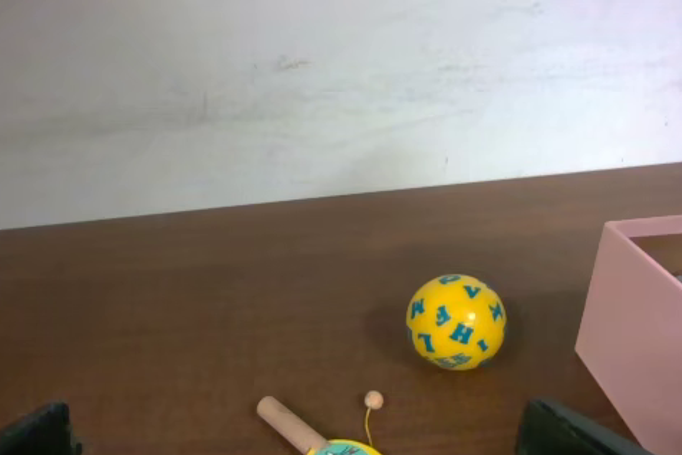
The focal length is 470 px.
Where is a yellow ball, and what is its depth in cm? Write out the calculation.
Pixel: (454, 317)
Edges: (407, 322), (506, 322)
Size in pixels = 506 - 407 = 99 px
Actual size ≈ 6.7 cm
Depth = focal length * actual size / size in pixels = 470 * 6.7 / 99 = 31.8 cm
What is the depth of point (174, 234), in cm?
59.4
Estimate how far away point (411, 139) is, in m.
0.605
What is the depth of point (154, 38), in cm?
55.7
